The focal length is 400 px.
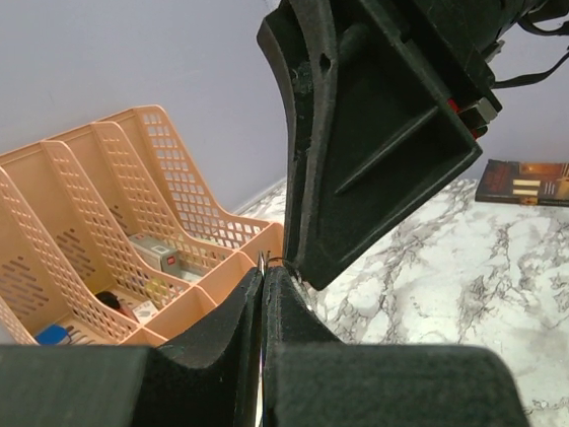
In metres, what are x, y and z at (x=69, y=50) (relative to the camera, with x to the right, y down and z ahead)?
(-0.320, -0.243, 0.596)

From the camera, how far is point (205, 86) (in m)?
0.798

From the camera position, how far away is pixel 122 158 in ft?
2.024

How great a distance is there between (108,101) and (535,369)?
2.250 ft

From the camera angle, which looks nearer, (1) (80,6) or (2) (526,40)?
(1) (80,6)

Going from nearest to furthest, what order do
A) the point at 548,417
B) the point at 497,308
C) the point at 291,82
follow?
the point at 291,82 → the point at 548,417 → the point at 497,308

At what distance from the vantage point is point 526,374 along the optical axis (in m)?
0.382

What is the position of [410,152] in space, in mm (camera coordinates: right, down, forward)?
(49, -23, 154)

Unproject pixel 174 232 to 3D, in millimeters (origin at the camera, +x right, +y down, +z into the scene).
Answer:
(-173, 31, 628)

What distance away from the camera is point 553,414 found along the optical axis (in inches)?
13.47

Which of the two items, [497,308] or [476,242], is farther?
[476,242]

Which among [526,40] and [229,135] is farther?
[229,135]

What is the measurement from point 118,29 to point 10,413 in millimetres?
737

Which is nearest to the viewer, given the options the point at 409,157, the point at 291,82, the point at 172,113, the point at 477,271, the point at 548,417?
the point at 409,157

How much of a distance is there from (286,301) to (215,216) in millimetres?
585

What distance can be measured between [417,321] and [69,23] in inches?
25.24

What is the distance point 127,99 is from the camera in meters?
0.674

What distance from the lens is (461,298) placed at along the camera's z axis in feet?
1.617

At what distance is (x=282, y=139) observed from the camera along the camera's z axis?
39.31 inches

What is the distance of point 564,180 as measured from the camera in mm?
663

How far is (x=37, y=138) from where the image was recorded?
0.576m

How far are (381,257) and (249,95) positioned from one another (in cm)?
48.8

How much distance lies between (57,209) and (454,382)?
664 mm
